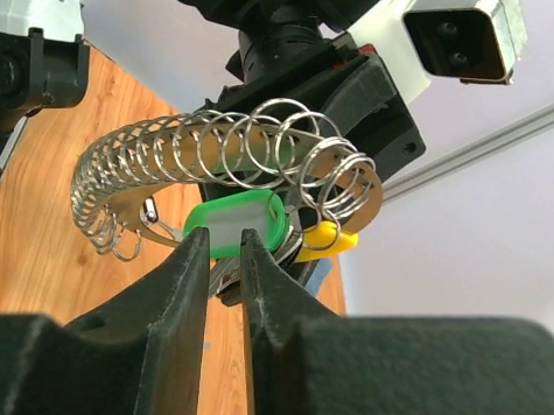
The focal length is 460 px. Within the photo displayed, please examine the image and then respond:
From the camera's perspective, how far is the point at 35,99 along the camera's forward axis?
393mm

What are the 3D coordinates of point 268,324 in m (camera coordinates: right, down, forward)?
(-0.001, 0.019, 0.074)

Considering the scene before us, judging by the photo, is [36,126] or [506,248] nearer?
[36,126]

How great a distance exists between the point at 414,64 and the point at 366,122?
3.7 cm

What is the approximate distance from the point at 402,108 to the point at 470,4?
56 mm

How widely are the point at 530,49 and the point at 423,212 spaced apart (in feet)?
1.210

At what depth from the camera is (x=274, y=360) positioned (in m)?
0.047

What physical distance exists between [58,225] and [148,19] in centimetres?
38.9

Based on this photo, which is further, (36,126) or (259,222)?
(36,126)

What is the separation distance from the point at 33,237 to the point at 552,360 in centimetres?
51.4

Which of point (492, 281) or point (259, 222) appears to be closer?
point (259, 222)

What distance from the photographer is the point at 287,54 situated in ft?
0.826

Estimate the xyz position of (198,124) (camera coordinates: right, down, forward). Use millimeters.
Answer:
(-24, -26, 138)

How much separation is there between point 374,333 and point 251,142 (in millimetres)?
104

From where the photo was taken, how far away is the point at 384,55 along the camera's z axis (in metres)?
0.218

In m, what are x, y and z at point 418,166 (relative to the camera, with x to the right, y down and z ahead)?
(0.308, -0.092, 1.015)

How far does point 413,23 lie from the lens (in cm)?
20.9

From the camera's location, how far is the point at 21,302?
430 mm

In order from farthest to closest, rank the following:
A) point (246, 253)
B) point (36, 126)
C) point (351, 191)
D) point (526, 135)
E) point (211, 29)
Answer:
point (526, 135)
point (211, 29)
point (36, 126)
point (351, 191)
point (246, 253)

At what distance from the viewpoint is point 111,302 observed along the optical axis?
8.5 centimetres

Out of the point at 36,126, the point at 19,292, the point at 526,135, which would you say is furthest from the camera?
the point at 526,135

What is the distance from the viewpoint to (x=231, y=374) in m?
0.626

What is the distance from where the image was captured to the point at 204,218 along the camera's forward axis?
15.7 centimetres
